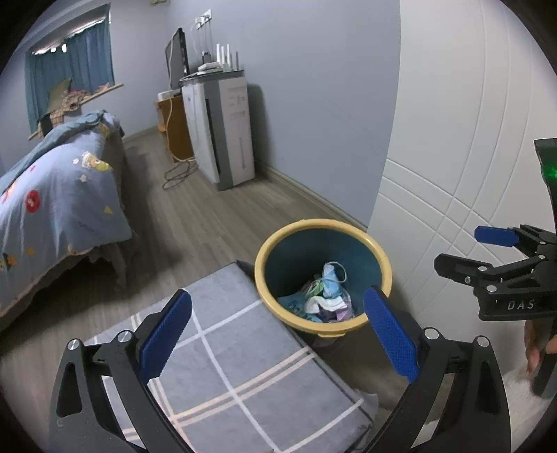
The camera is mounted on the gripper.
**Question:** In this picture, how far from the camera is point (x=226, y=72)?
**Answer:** 73.9 centimetres.

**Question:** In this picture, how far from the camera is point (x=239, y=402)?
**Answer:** 23.9 centimetres.

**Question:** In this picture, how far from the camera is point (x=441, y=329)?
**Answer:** 39.9 centimetres.

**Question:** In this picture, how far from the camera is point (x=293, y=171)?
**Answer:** 96.7 centimetres.

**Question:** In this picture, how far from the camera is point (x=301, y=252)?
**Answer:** 50.3 centimetres.

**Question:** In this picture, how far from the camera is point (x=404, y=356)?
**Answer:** 6.3 centimetres.

